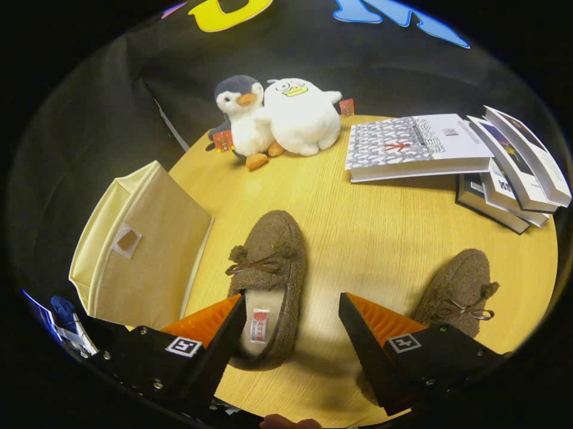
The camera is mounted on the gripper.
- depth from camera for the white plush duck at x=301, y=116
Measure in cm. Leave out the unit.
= 32.0
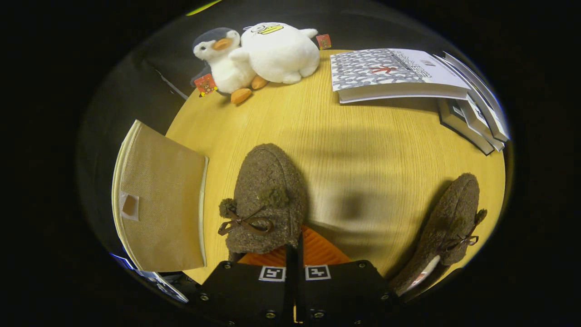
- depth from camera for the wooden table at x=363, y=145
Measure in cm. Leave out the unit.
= 19.0
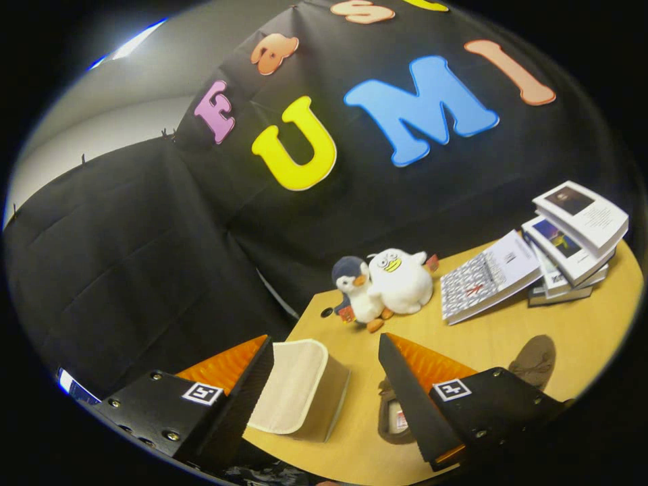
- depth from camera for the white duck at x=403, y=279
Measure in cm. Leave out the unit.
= 52.0
